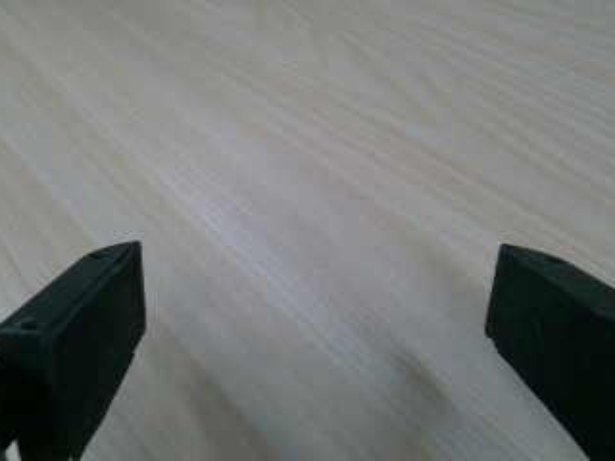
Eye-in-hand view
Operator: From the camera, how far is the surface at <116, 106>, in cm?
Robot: 16.8 cm or so.
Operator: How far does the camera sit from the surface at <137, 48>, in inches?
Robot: It's about 7.5 in away.
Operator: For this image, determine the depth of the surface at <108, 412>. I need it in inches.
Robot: It's about 4.2 in away.
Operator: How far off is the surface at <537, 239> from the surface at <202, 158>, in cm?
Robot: ~12.3 cm
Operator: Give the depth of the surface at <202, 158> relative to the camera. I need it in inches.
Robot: The surface at <202, 158> sits about 6.2 in away.
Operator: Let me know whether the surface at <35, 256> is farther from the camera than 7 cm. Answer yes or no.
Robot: Yes
